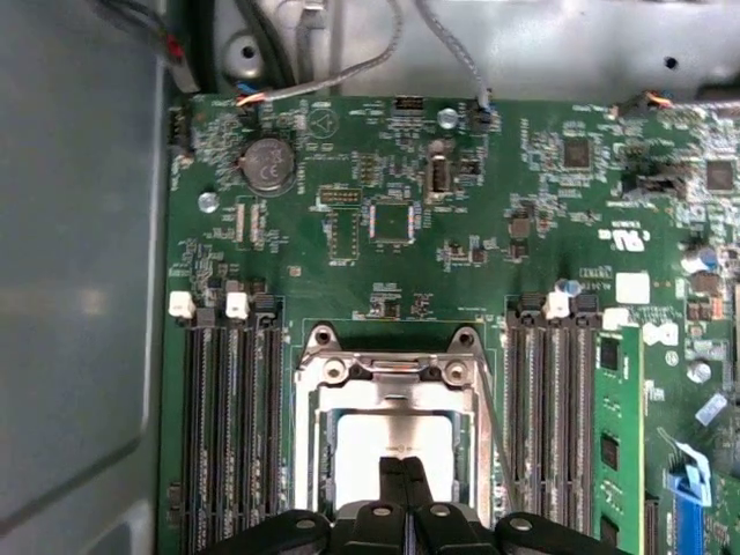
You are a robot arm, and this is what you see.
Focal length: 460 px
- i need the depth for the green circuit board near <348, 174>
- 0.181m
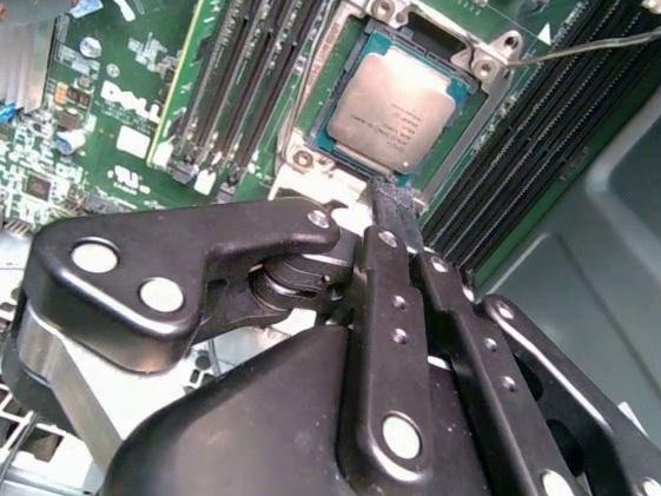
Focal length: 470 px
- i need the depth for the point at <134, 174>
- 0.222m
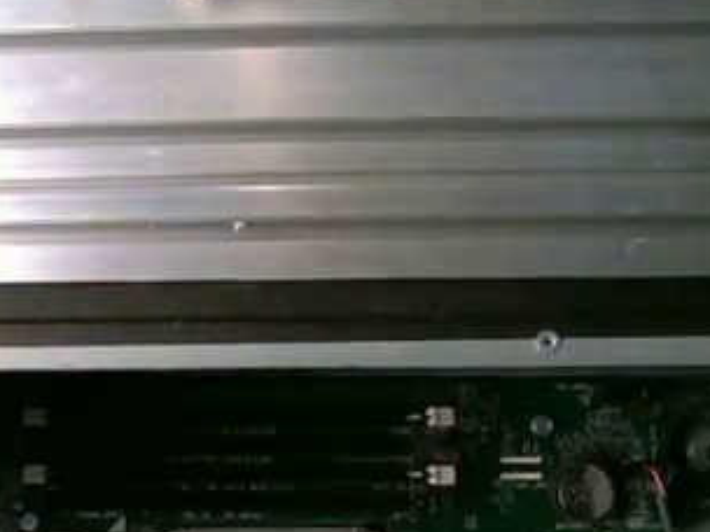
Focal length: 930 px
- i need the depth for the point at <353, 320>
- 0.193m
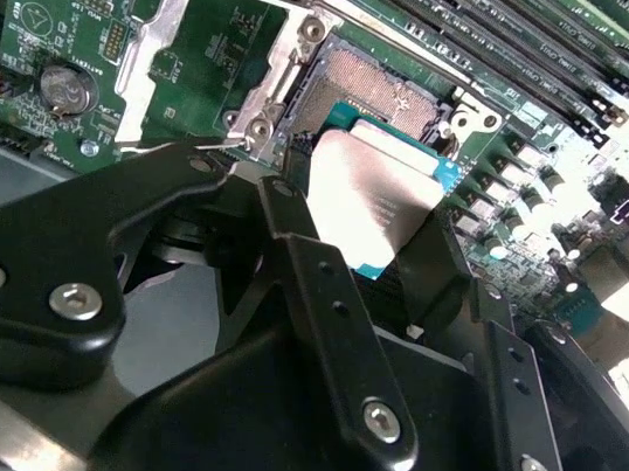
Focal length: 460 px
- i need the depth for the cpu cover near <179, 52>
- 0.185m
